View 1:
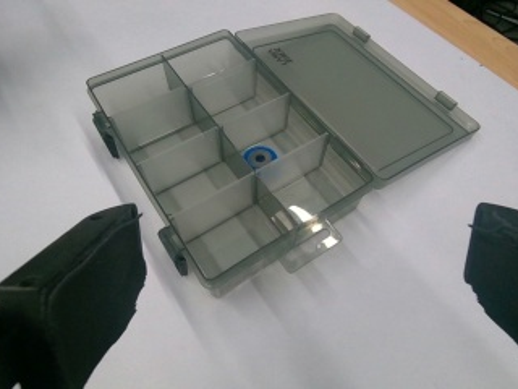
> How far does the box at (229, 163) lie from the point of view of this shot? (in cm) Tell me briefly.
Close to 28.0 cm.
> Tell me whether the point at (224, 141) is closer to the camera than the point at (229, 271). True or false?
False.
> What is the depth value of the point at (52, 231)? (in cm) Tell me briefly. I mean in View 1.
25.7 cm.
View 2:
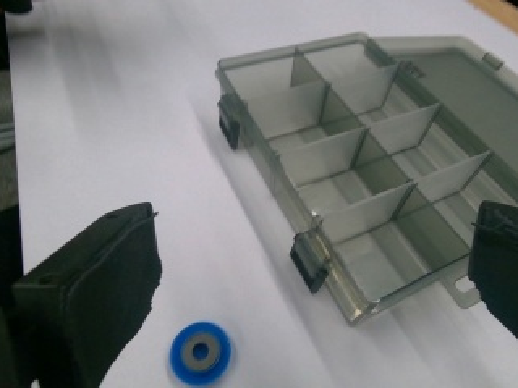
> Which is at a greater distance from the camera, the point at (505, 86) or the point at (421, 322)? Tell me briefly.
The point at (505, 86) is further.
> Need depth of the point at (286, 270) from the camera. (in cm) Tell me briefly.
The depth is 20.6 cm.
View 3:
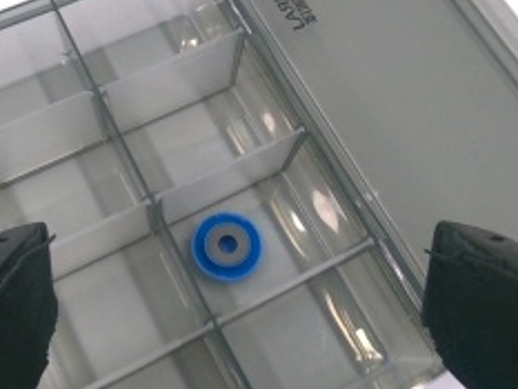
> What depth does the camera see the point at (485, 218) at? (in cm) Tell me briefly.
Maybe 23.2 cm.
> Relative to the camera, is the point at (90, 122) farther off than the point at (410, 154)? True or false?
False.
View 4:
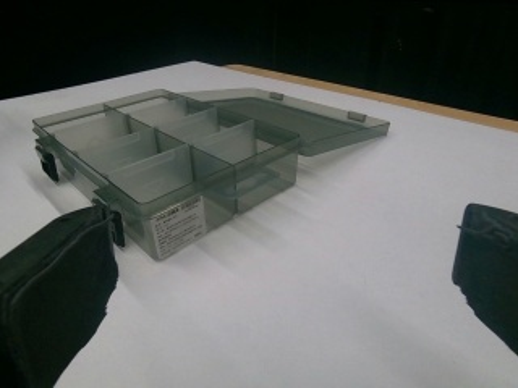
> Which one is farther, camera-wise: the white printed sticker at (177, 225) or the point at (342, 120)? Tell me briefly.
I'd go with the point at (342, 120).
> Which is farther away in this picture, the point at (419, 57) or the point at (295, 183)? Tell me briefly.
The point at (419, 57) is further away.
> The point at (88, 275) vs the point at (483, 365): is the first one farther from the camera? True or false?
False.
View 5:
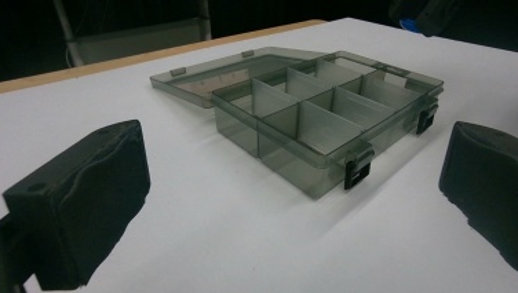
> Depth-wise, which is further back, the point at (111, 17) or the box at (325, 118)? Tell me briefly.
The point at (111, 17) sits farther back.
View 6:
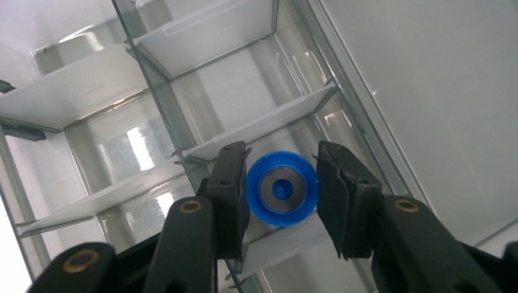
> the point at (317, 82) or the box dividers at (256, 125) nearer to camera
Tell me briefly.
The box dividers at (256, 125).
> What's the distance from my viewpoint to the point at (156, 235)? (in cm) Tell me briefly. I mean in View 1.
It's 25.7 cm away.
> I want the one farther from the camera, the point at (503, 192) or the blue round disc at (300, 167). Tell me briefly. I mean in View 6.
I'd go with the point at (503, 192).
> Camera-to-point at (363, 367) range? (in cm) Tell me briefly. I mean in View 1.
About 21.4 cm from the camera.
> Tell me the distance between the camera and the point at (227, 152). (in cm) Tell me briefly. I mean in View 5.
26.5 cm or so.
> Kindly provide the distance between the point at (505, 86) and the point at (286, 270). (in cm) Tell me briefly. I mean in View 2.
Best guess: 28.2 cm.
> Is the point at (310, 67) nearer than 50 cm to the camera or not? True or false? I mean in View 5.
True.
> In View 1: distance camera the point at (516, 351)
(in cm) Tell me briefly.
Roughly 21.9 cm.
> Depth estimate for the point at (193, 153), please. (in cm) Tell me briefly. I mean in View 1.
About 26.1 cm.
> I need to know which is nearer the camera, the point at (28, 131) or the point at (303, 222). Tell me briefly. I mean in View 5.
the point at (303, 222)
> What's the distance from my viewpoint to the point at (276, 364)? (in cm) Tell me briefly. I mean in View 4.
Roughly 15.2 cm.
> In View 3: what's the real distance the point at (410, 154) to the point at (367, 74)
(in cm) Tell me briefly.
That's roughly 4.4 cm.
